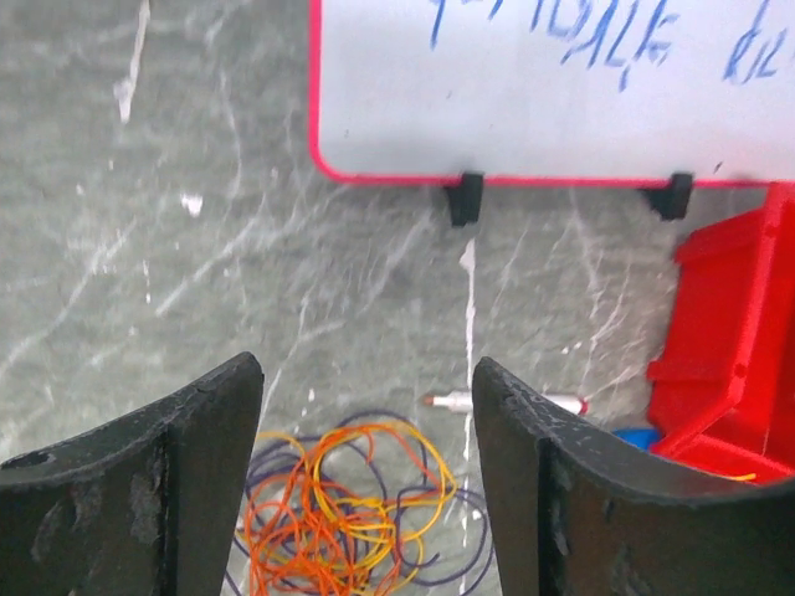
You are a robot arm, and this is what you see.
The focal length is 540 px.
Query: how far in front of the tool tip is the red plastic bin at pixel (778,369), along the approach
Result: 134 millimetres.
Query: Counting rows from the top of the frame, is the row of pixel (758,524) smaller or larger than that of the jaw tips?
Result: Larger.
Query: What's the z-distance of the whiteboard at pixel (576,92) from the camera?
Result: 307 millimetres.
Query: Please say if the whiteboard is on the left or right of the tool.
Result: Right.
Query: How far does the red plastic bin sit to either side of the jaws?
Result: Right by 298 millimetres.
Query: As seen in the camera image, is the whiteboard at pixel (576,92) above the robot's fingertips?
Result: Yes.
